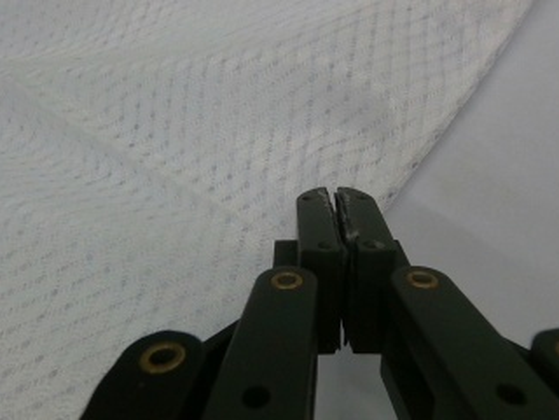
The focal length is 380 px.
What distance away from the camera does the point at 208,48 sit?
0.165m

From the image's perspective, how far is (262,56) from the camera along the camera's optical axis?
154 mm

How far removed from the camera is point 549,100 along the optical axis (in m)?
0.122

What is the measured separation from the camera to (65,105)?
178 millimetres

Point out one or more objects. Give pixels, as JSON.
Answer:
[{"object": "mesh", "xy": [158, 132]}]

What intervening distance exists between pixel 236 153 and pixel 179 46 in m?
0.072

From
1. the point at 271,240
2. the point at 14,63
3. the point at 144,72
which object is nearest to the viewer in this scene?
the point at 271,240

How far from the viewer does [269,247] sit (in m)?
0.109

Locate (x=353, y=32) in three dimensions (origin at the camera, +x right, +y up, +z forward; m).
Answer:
(0.031, 0.072, 0.153)

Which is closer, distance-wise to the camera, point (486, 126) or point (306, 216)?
point (306, 216)

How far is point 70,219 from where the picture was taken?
0.141 metres

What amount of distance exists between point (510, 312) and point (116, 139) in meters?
0.154

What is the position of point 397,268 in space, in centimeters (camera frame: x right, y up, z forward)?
(2.3, -1.1, 7.2)

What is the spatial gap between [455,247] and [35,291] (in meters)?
0.130

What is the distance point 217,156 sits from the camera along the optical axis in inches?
5.32

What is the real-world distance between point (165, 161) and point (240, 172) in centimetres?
3.3

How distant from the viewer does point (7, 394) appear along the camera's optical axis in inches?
4.22

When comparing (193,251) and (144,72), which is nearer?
(193,251)
